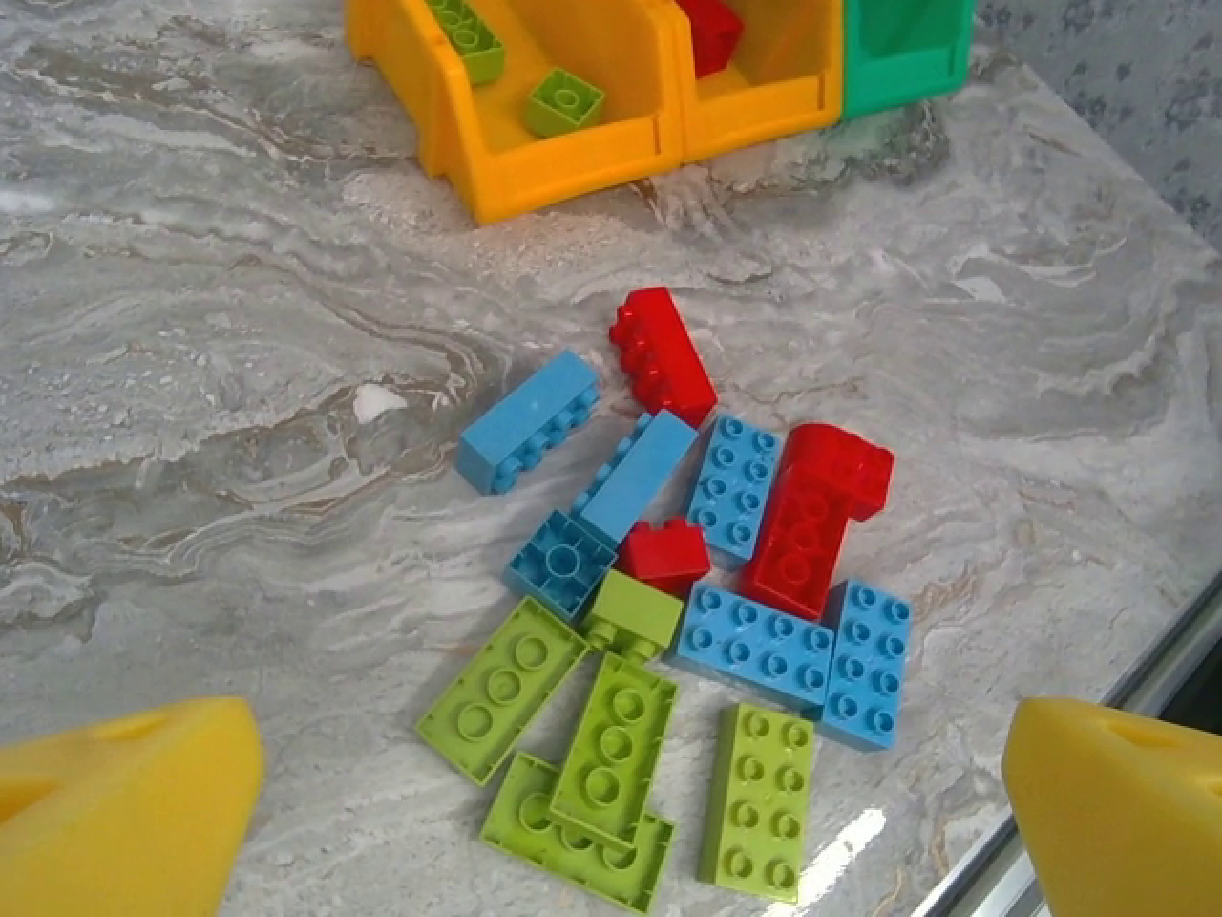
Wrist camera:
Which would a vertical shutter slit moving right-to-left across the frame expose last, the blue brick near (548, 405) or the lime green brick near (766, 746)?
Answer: the blue brick
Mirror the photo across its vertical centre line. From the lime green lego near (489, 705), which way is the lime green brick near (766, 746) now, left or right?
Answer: left
